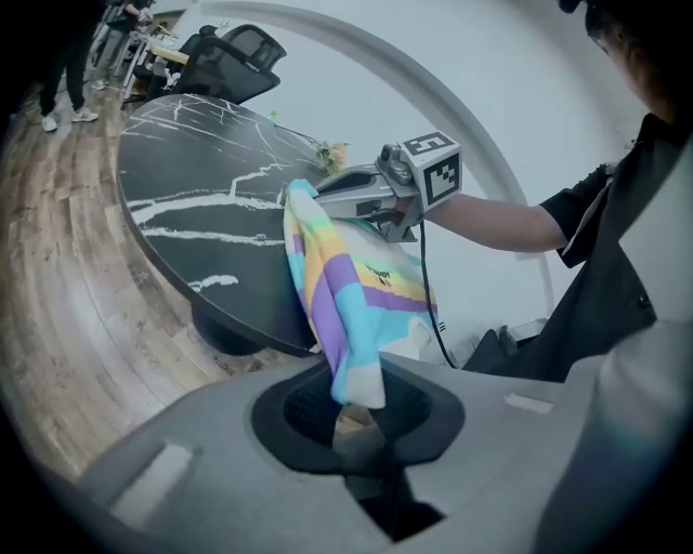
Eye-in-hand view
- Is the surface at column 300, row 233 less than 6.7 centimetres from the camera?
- no
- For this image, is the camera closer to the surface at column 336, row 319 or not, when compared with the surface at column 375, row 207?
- yes
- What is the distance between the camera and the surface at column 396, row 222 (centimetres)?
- Roughly 22.9 centimetres.
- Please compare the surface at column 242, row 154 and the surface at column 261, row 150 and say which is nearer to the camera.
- Looks like the surface at column 242, row 154.
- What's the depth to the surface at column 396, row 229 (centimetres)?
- Roughly 24.7 centimetres from the viewpoint.
